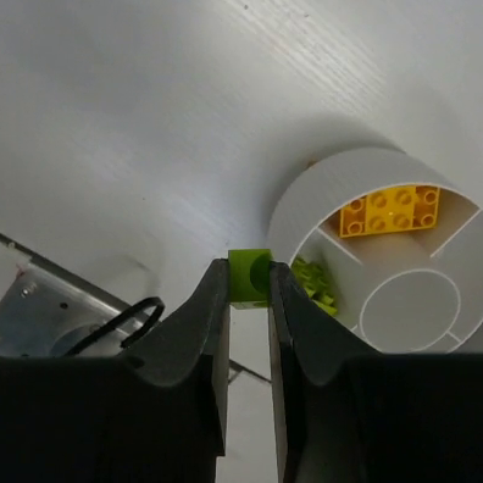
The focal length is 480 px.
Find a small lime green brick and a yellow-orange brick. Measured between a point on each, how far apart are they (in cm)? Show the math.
Small lime green brick: at (250, 262), depth ≈ 14.0 cm
Yellow-orange brick: at (389, 211), depth ≈ 30.0 cm
Offset in the image plane ≈ 8.5 cm
Depth offset = 30.0 − 14.0 = 16.0 cm
Distance = √(offset in the image plane² + depth offset²) = √(8.5² + 16.0²) = 18.1 cm
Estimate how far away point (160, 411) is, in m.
0.05
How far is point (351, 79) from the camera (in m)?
0.34
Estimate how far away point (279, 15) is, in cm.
31.8
